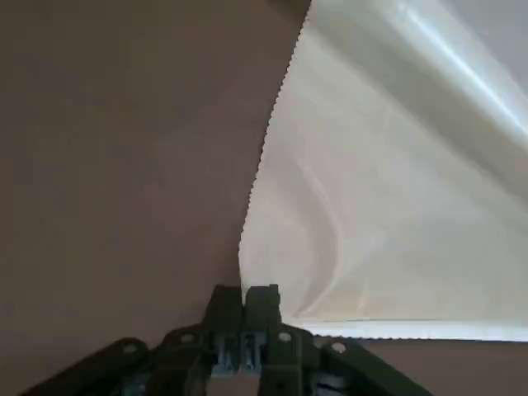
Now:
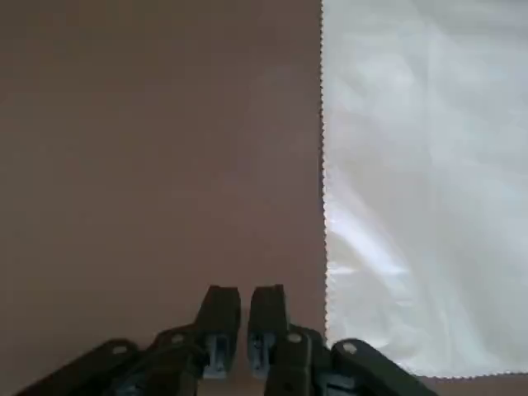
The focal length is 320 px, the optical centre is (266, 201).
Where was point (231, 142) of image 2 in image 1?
[97, 240]
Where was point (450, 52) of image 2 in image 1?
[366, 140]
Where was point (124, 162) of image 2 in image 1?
out of view
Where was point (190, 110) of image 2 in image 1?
[42, 194]
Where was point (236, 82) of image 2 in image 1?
[111, 161]
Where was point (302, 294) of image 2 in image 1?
out of view
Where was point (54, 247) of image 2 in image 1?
out of view
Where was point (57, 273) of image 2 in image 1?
out of view
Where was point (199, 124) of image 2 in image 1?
[53, 215]
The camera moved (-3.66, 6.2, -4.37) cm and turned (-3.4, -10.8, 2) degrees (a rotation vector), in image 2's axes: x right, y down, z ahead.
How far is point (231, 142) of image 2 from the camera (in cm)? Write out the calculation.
In image 1: (97, 240)
Lens distortion: small
With the camera's turn undone = (97, 240) rotated by (3.4, 10.8, -2) degrees = (170, 223)
Disparity in y = 223 - 142 = 81 px
Pixels from centre = 223 - 201 = 22 px
Depth = (focal length · move down - pixels from centre · move ahead) / disparity = (320 · 6.2 - 22 · (-4.37)) / 81 = (1984 - (-96.14)) / 81 = 2080.14 / 81 = 25.7 cm
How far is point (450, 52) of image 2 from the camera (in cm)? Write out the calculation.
In image 1: (366, 140)
Lens distortion: small
With the camera's turn undone = (366, 140) rotated by (3.4, 10.8, -2) degrees = (436, 109)
Disparity in y = 109 - 52 = 57 px
Pixels from centre = 109 - 201 = -92 px
Depth = (focal length · move down - pixels from centre · move ahead) / disparity = (320 · 6.2 - (-92) · (-4.37)) / 57 = (1984 - 402.04) / 57 = 1581.96 / 57 = 27.8 cm
